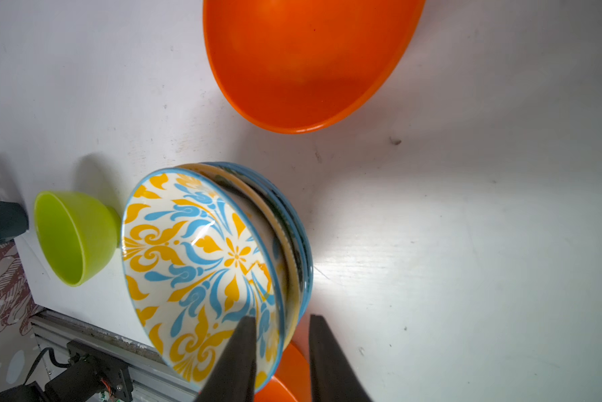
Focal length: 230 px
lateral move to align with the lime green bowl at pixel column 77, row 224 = left by 22.0 centimetres
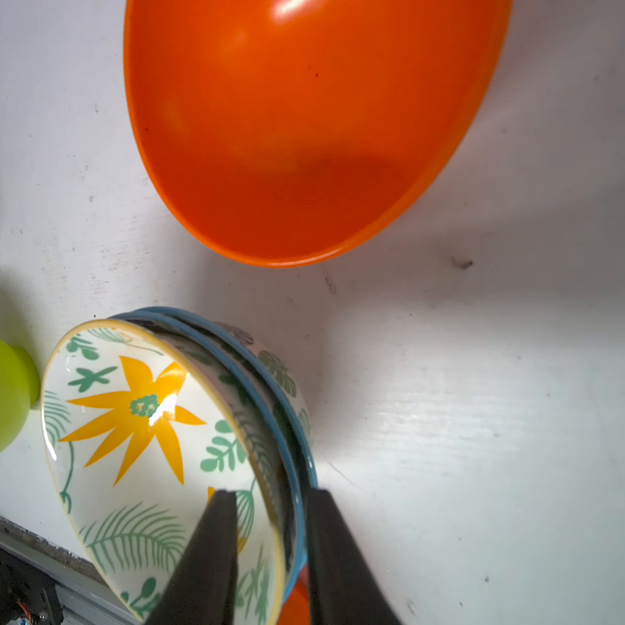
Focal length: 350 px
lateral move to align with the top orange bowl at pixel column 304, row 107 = right by 1.3 centimetres
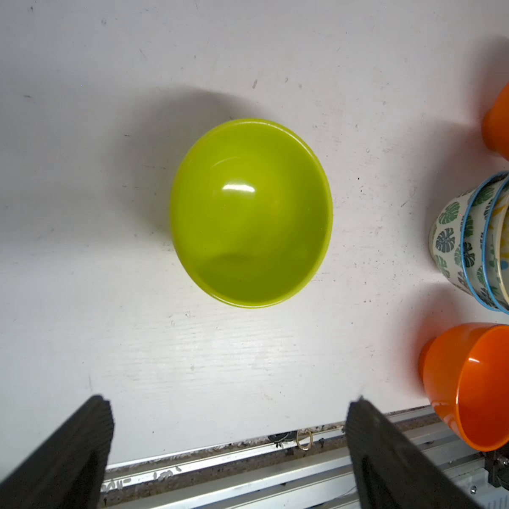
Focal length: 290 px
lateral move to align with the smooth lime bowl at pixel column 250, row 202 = right by 1.3 centimetres
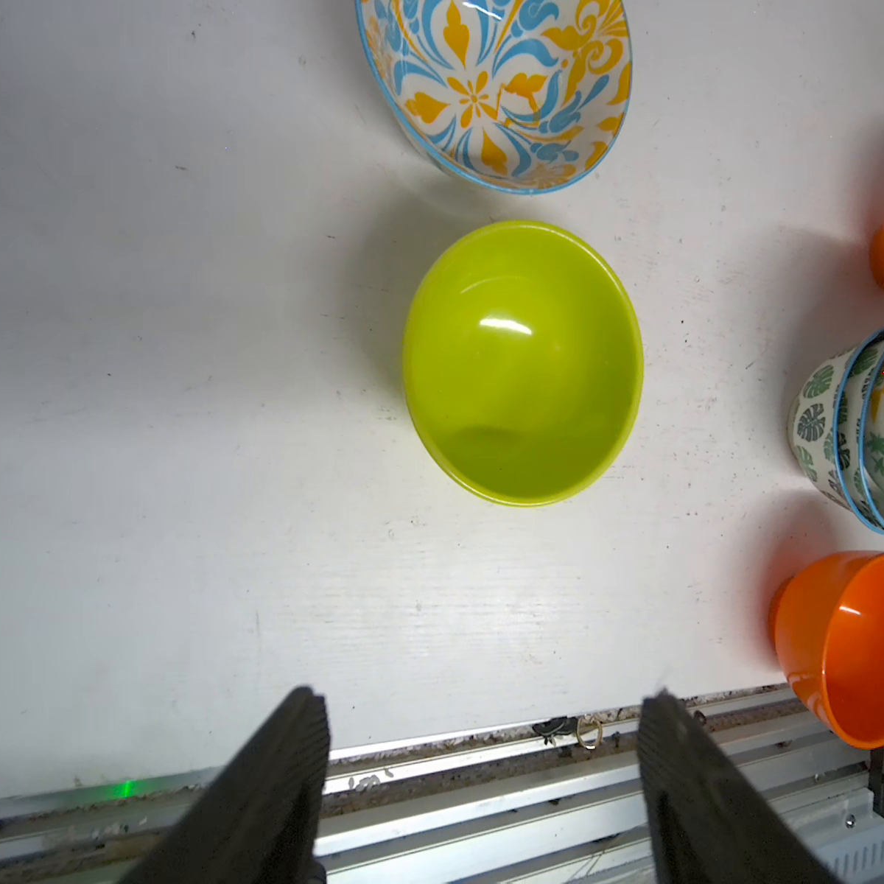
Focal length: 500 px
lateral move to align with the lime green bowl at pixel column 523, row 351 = right by 1.7 centimetres
